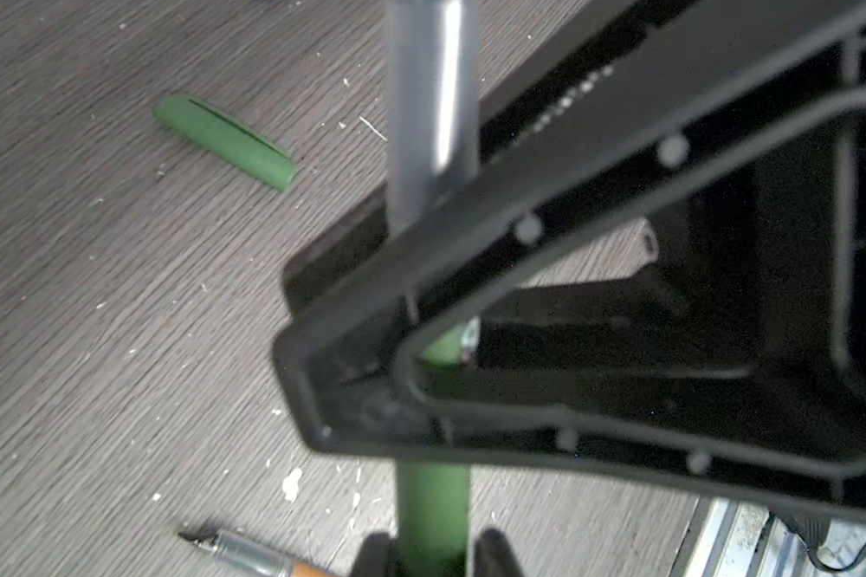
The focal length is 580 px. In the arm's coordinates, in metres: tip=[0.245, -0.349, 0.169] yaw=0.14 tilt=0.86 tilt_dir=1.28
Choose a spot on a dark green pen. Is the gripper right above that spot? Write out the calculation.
Dark green pen: at (433, 517)
Spot straight below the gripper: (424, 573)
Error right in the picture ≈ -0.008 m
Error up in the picture ≈ 0.010 m
Picture right, in the arm's axes = (cos(yaw), sin(yaw)) = (cos(0.14), sin(0.14)) = (0.990, 0.140)
Picture up, in the arm's axes = (-sin(yaw), cos(yaw)) = (-0.140, 0.990)
Move = error right · picture right + error up · picture up = -0.008 · (0.990, 0.140) + 0.010 · (-0.140, 0.990) = (-0.009, 0.009) m
Goal = tip + move = (0.245, -0.349) + (-0.009, 0.009) = (0.236, -0.340) m
Length of the move = √((-0.009)² + 0.009²) = 0.013 m
Lined up (within 0.02 m)? 0.013 < 0.02, so yes
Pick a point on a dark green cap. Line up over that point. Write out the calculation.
Dark green cap: at (225, 141)
Spot straight below the gripper: (424, 573)
Error right in the picture ≈ -0.023 m
Error up in the picture ≈ 0.129 m
Picture right, in the arm's axes = (cos(yaw), sin(yaw)) = (cos(0.14), sin(0.14)) = (0.990, 0.140)
Picture up, in the arm's axes = (-sin(yaw), cos(yaw)) = (-0.140, 0.990)
Move = error right · picture right + error up · picture up = -0.023 · (0.990, 0.140) + 0.129 · (-0.140, 0.990) = (-0.041, 0.124) m
Goal = tip + move = (0.245, -0.349) + (-0.041, 0.124) = (0.204, -0.225) m
Length of the move = √((-0.041)² + 0.124²) = 0.131 m
Lined up before moving (within 0.02 m)? 0.131 ≥ 0.02, so no
